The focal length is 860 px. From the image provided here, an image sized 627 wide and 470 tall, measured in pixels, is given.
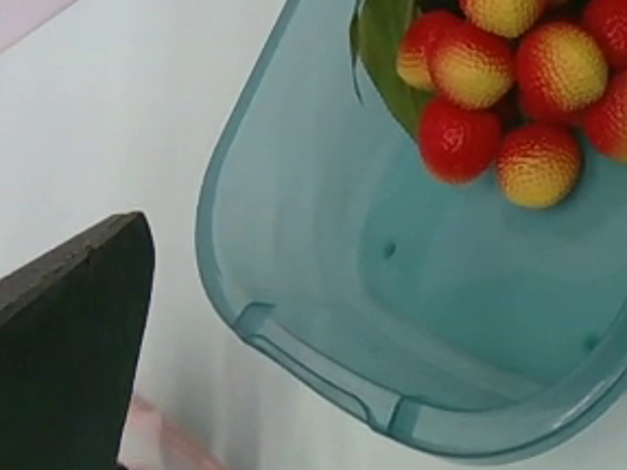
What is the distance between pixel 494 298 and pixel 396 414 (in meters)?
0.100

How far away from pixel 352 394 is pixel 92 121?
0.462 metres

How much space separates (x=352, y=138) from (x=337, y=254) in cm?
6.3

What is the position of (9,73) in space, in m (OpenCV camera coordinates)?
(-0.297, -0.164, 0.889)

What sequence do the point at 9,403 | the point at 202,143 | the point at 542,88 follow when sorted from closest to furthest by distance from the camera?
the point at 9,403, the point at 542,88, the point at 202,143

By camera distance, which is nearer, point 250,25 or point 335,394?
point 335,394

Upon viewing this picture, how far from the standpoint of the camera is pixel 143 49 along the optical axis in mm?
728

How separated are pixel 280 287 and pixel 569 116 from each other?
163 millimetres

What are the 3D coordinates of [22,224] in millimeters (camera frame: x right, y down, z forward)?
(-238, -14, 744)

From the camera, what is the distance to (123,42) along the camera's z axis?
29.61 inches

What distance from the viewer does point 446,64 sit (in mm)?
361

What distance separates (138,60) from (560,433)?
1.776 ft

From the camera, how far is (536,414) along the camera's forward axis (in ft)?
0.917

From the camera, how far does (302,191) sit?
45.9cm

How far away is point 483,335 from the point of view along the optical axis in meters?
0.399

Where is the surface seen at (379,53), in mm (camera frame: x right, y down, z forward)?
(31, -87, 402)

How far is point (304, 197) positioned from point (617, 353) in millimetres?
225

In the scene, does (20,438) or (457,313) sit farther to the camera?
(457,313)

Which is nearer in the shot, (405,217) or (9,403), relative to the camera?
(9,403)

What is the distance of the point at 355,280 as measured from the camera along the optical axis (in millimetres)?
462

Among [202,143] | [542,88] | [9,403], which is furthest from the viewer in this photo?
[202,143]

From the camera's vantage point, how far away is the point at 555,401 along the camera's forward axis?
0.276 meters

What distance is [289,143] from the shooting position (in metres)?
0.451
